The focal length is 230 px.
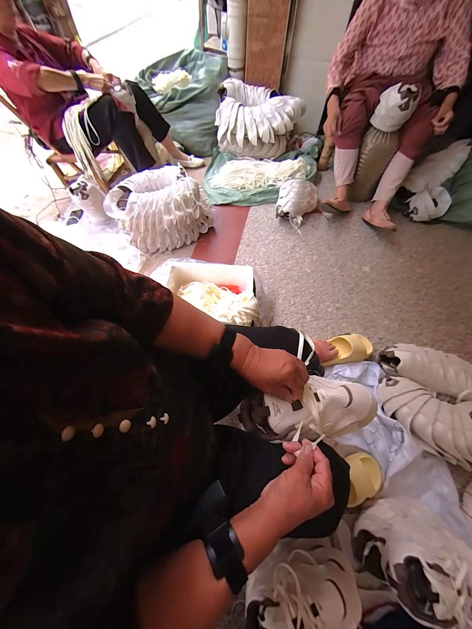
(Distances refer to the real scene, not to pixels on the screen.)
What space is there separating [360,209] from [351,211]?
0.096 metres

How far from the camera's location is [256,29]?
1.539 metres

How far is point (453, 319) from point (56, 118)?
85.94 inches

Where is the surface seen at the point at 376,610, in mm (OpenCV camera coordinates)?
(343, 722, 566)

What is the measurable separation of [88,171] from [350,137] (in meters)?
1.503

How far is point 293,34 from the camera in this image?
1.300 metres

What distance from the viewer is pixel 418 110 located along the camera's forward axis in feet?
3.309

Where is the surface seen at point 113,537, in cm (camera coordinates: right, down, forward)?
(-9.6, 17.6, 18.3)

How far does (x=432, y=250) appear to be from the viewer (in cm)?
116.1

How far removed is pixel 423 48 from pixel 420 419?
1490 millimetres

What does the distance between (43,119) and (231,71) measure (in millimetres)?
1250

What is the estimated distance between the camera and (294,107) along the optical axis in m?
1.309

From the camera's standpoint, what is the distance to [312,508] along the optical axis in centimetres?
28.2

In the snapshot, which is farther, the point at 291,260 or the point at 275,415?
the point at 291,260

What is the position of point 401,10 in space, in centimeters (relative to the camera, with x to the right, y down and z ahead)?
(65.0, -119.7, 91.1)

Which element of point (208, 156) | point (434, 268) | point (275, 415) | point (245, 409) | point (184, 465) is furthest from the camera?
point (208, 156)

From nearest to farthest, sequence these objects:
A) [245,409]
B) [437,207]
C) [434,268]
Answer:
1. [245,409]
2. [434,268]
3. [437,207]

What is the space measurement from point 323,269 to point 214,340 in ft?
2.994

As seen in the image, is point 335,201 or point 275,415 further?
point 335,201

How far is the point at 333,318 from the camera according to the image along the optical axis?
38.97 inches

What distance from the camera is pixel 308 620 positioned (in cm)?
41.2

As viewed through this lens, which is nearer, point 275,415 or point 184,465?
point 184,465

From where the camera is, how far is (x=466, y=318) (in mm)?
986
